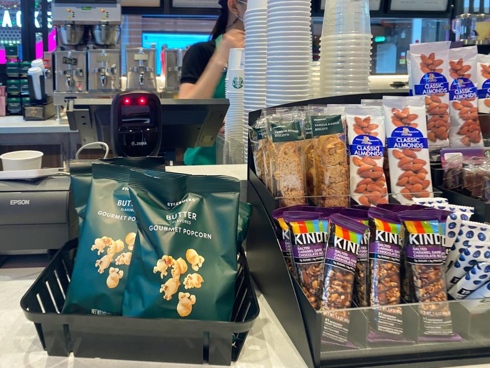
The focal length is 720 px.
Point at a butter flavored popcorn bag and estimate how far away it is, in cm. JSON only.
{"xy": [182, 247], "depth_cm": 97.1}
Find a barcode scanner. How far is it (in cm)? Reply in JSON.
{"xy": [136, 124], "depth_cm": 124.9}
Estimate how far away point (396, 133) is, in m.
1.139
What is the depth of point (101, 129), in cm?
160.5
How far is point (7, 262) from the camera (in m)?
1.207
